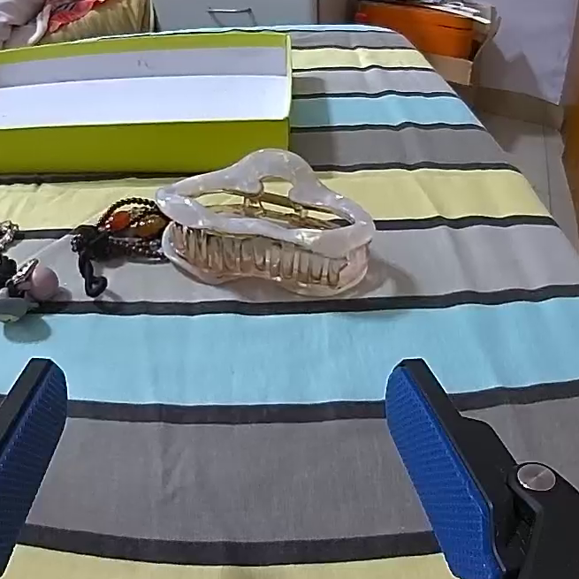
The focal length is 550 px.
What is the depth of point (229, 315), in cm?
21.9
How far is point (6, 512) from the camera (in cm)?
7.6
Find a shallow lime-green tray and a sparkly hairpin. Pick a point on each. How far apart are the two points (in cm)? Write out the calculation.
Shallow lime-green tray: at (194, 100), depth ≈ 38.2 cm
Sparkly hairpin: at (307, 239), depth ≈ 20.7 cm
Difference across the image ≈ 11.0 cm
Depth difference = 38.2 - 20.7 = 17.5 cm
Straight-line distance = √(difference across the image² + depth difference²) = √(11.0² + 17.5²) = 20.7 cm
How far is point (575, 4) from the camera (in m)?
1.152
